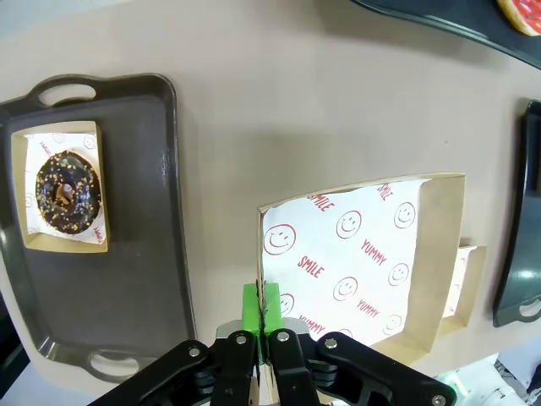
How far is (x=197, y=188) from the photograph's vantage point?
1.110ft

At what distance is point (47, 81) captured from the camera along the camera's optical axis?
261 mm

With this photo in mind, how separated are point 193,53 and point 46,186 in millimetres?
222

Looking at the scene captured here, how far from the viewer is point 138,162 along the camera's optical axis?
1.058 ft

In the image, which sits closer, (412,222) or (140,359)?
(412,222)

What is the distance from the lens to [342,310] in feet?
0.603

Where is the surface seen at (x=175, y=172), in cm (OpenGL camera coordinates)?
(-10.4, 3.8, -32.6)

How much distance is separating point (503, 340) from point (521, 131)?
1.363ft

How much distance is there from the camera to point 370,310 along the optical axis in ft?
0.629

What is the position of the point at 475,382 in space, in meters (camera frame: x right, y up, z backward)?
(0.540, -0.462, -0.577)

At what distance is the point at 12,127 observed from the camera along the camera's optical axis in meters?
0.295

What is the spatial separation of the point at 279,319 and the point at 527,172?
1.542 feet

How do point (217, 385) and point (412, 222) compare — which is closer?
point (217, 385)

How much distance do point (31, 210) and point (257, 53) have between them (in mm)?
331

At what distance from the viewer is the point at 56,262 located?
0.343m

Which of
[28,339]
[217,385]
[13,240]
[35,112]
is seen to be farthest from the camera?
[28,339]

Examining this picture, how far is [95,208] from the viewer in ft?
0.975

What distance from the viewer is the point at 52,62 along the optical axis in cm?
28.4

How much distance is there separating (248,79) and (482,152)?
13.03 inches

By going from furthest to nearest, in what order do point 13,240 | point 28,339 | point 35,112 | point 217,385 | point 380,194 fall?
point 28,339
point 13,240
point 35,112
point 380,194
point 217,385

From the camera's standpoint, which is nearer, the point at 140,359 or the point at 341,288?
the point at 341,288

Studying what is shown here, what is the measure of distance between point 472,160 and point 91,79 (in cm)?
48.5

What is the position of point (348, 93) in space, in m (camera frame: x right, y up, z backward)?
(0.090, 0.129, -0.326)
